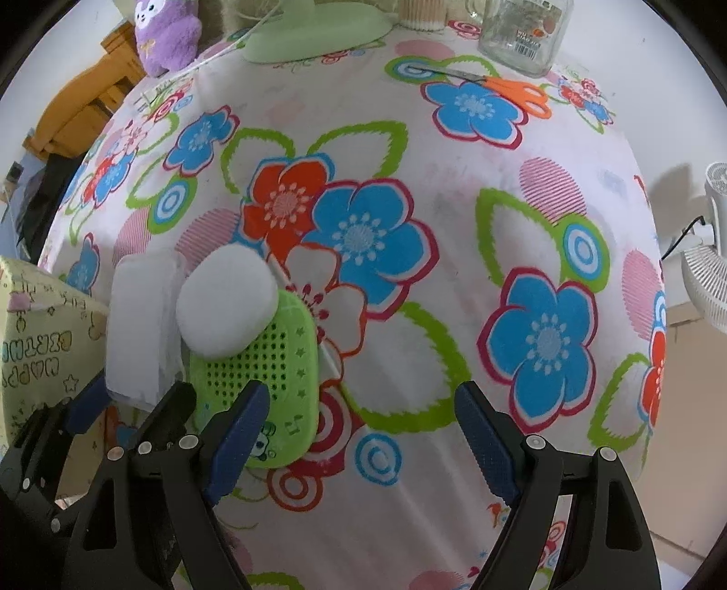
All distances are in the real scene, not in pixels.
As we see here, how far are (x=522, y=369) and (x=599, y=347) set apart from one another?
0.057 meters

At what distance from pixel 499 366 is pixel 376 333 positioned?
0.205 ft

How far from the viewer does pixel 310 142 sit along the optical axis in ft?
0.520

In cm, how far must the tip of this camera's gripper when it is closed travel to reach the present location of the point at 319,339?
3.1

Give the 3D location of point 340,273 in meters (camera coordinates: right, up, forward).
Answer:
(-0.010, 0.018, 0.138)

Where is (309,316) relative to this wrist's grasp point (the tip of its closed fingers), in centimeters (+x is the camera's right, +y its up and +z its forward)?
(-2.5, 3.4, 0.0)

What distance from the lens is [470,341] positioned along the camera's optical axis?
12.6cm

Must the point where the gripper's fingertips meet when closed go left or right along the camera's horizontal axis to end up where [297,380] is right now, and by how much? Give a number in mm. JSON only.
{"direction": "left", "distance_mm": 30}

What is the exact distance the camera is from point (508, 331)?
4.91 inches

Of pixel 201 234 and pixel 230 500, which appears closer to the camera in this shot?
pixel 230 500

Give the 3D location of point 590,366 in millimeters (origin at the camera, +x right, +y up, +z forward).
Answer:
(129, -31, 116)

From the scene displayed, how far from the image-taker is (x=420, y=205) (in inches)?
5.58

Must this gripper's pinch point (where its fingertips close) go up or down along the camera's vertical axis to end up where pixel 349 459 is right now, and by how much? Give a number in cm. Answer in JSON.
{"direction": "down", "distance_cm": 3.4}

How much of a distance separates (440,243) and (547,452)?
10.8 centimetres

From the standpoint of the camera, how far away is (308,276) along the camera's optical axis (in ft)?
0.458

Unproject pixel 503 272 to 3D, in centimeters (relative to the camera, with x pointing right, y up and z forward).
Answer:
(7.3, 2.0, 13.0)

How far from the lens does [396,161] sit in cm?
14.9

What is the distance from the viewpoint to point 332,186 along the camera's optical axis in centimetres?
14.9

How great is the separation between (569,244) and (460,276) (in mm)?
78

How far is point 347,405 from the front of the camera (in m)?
0.125

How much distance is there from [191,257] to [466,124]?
0.202 metres

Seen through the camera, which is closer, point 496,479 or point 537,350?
point 496,479

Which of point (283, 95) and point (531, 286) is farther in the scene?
point (283, 95)

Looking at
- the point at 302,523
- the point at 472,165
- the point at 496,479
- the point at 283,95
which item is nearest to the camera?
the point at 496,479

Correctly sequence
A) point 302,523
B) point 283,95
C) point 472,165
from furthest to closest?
point 283,95, point 472,165, point 302,523

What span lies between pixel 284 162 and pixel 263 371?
0.128 metres

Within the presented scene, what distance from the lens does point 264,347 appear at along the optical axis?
0.421ft
